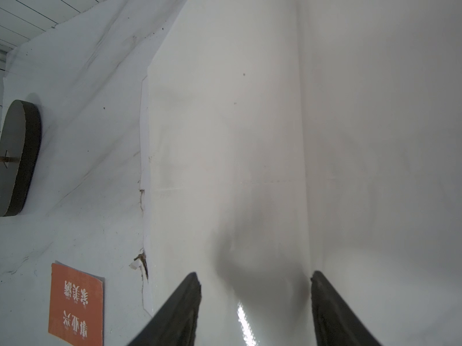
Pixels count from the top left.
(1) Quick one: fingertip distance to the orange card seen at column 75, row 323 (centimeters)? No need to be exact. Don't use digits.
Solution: thirty-five centimetres
